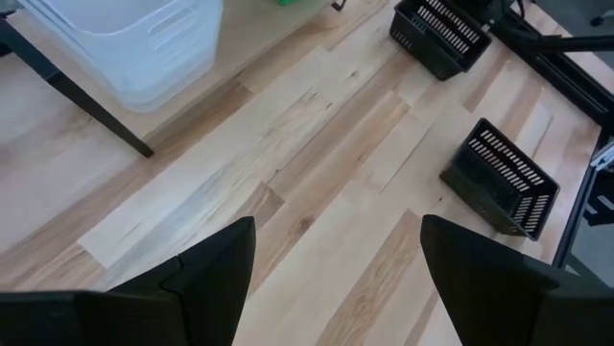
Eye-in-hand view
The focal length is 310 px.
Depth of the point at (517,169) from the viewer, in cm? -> The camera is 48.4cm from the point at (517,169).
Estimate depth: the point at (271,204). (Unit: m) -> 0.388m, roughly.
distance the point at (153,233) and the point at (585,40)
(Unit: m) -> Approximately 0.773m.
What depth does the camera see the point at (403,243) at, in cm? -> 41.9cm, roughly.
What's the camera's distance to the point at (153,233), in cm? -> Around 34.1cm.
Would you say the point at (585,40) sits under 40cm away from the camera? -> no
